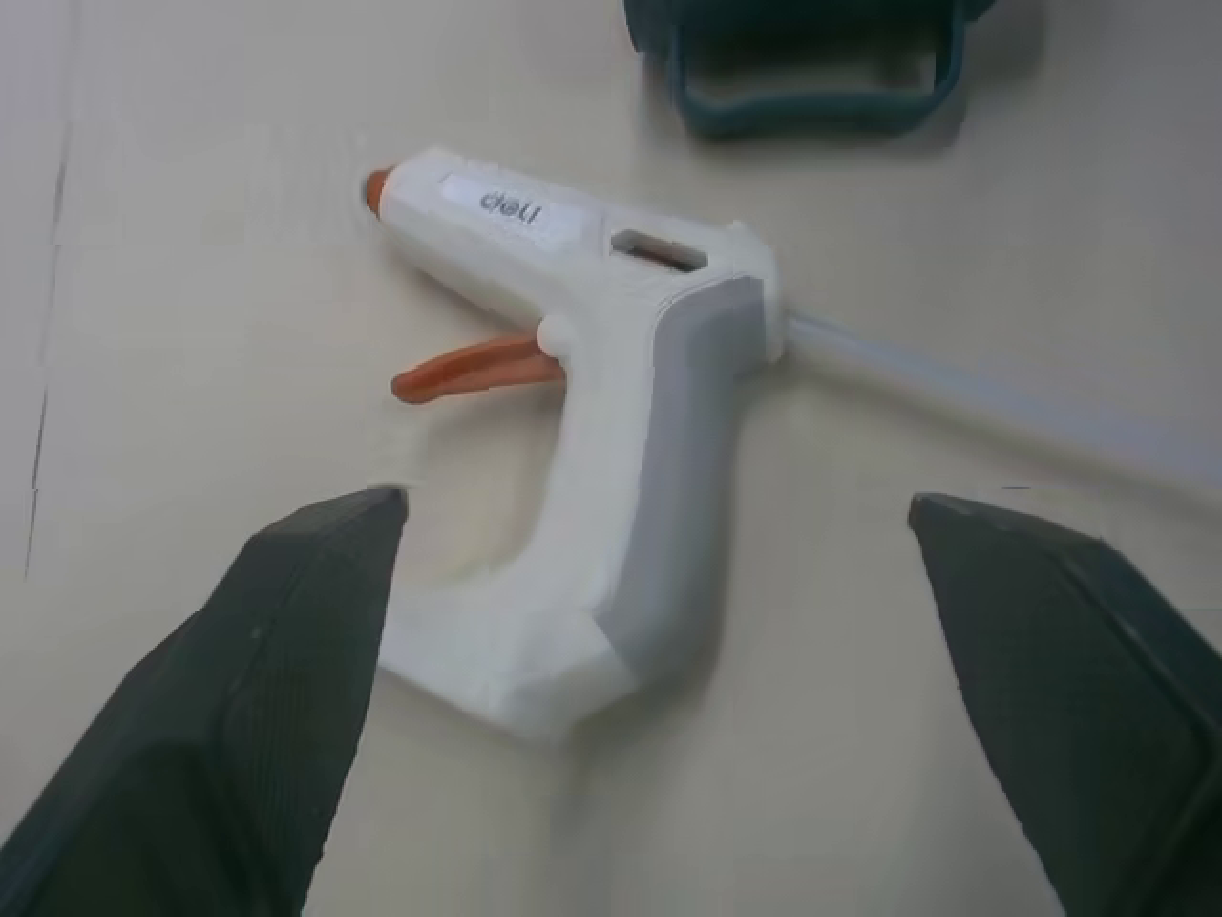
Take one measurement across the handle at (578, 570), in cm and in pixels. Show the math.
Physical size: about 10.2 cm
Edges: (477, 718), (763, 302)
Size in pixels = sqrt((763 - 477)^2 + (718 - 302)^2) = 505 px
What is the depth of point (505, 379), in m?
0.182
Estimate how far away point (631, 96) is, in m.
0.230
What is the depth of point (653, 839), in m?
0.147
